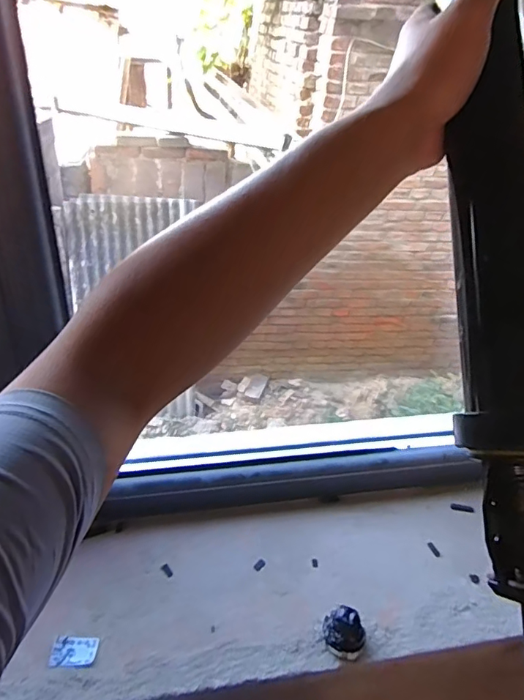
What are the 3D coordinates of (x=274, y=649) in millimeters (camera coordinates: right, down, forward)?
(14, 355, 588)

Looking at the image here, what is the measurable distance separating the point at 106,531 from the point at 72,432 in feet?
1.629

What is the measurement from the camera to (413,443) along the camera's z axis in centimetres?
78.1

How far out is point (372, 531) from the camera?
74.4 centimetres

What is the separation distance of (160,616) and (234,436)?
34.2 cm

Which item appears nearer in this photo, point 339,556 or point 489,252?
point 489,252

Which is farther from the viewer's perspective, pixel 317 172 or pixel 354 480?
pixel 354 480

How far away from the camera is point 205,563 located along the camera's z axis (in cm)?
66.7

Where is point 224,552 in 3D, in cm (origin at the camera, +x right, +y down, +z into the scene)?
(-5.2, 28.0, 68.3)

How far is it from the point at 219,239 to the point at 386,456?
1.802 feet

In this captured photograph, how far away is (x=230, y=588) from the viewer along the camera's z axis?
2.104 feet

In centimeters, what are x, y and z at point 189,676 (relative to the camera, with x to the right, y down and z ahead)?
(-8.2, 36.8, 55.6)

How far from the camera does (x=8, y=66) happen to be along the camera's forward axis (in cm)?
38.9

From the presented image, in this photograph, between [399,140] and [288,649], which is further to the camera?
[288,649]

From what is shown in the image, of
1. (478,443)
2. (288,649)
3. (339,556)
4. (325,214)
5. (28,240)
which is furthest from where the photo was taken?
(339,556)

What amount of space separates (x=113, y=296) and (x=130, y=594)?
0.487m

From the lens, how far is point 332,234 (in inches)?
13.05

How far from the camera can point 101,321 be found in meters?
0.294

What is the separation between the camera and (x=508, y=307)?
0.292m

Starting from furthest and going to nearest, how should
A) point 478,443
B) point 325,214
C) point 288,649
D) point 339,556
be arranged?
1. point 339,556
2. point 288,649
3. point 325,214
4. point 478,443

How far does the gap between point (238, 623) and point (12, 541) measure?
466 millimetres

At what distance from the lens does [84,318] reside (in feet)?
0.973

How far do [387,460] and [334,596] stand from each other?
0.211 meters
